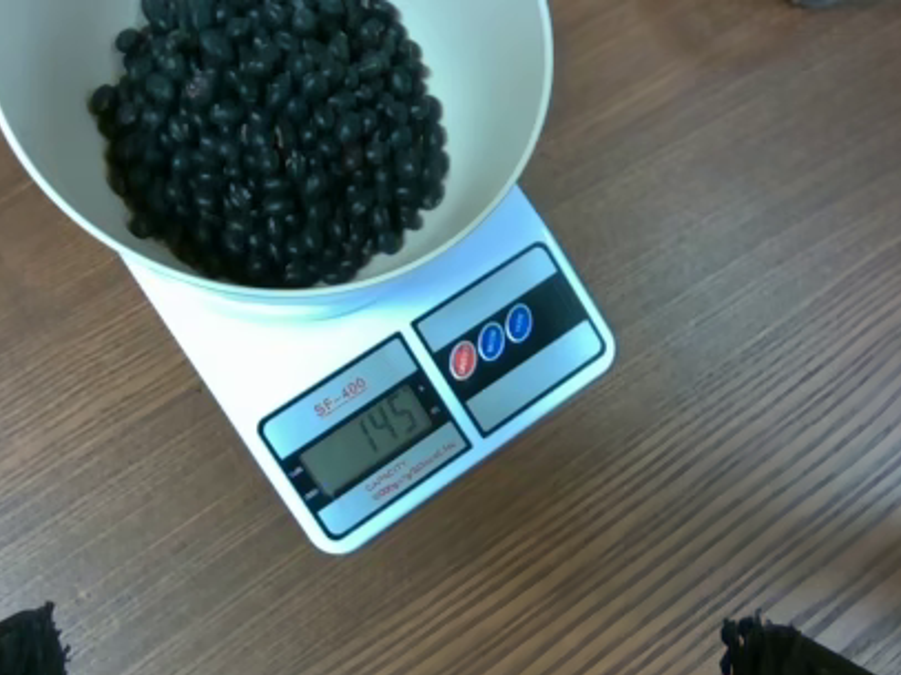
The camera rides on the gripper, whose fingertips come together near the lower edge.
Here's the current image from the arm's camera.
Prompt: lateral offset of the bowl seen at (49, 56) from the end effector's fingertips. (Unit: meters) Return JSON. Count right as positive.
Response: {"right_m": -0.117}

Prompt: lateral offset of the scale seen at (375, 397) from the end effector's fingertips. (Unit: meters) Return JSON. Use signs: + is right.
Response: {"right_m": -0.015}

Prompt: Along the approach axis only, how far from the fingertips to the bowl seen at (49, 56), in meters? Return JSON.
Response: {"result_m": 0.183}

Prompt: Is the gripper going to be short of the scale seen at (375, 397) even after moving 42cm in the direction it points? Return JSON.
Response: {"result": false}

